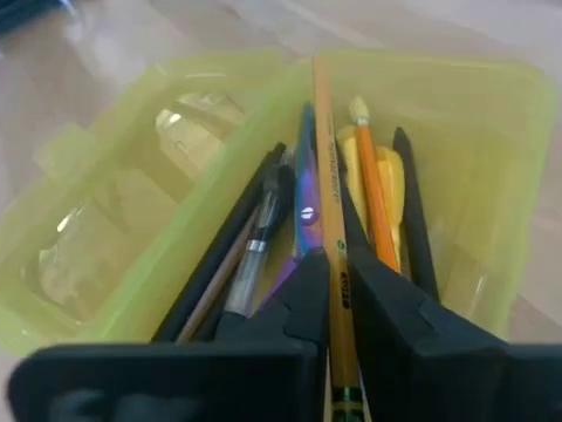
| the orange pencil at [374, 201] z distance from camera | 16.6 centimeters |
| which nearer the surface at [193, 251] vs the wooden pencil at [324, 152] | the wooden pencil at [324, 152] |
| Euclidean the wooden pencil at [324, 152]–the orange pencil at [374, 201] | 5.4 centimeters |
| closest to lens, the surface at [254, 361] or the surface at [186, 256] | the surface at [254, 361] |
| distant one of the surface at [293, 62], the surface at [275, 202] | the surface at [293, 62] |
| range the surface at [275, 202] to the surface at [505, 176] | 11.6 centimeters |
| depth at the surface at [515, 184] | 17.8 centimeters |
